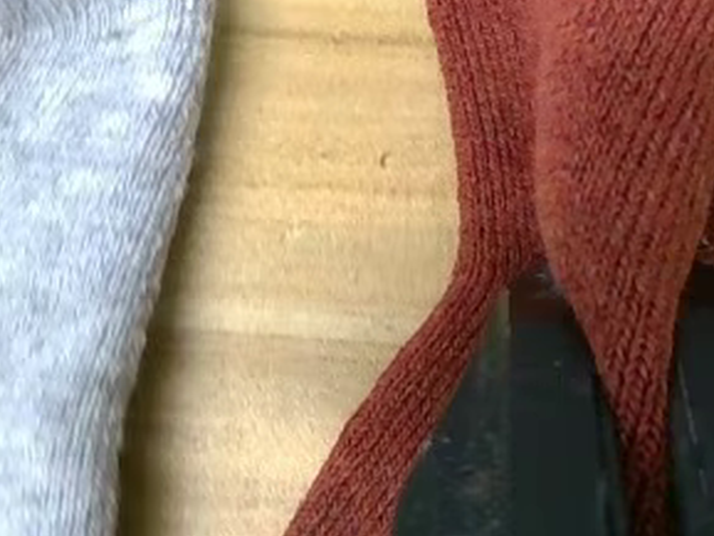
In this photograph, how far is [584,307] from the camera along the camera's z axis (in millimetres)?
71

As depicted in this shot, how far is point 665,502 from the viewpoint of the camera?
0.068 metres

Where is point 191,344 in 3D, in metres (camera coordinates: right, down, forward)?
(-0.018, 0.008, 0.112)

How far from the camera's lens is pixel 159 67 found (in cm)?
11.4

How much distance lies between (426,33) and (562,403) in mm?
65

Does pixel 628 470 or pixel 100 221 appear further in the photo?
pixel 100 221

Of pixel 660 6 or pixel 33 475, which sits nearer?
pixel 660 6

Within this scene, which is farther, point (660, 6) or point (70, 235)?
point (70, 235)

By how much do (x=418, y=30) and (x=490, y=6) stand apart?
2.0 centimetres

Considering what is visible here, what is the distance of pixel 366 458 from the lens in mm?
94

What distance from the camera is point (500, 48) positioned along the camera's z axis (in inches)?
3.89

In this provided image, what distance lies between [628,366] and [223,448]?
0.054 metres

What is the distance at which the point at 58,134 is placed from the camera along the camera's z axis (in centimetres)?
11.3

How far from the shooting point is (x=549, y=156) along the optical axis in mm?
78

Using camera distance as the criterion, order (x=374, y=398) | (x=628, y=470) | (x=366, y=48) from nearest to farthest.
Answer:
(x=628, y=470)
(x=374, y=398)
(x=366, y=48)

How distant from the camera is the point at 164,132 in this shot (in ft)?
0.371

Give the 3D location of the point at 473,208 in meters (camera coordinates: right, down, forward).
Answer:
(0.012, -0.006, 0.098)

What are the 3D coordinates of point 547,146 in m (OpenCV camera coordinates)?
(0.016, -0.010, 0.078)

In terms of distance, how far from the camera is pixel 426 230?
0.114 metres

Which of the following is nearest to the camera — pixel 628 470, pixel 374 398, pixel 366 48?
pixel 628 470
